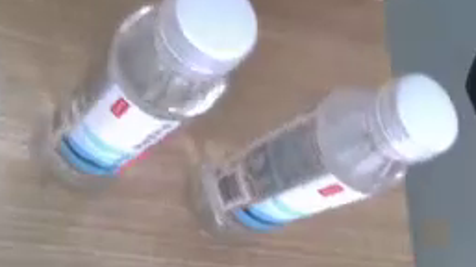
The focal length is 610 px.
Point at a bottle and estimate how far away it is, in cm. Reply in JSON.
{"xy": [334, 160], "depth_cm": 31.7}
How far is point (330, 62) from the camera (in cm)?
56.1
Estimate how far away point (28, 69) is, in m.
0.427
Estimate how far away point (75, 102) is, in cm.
33.5
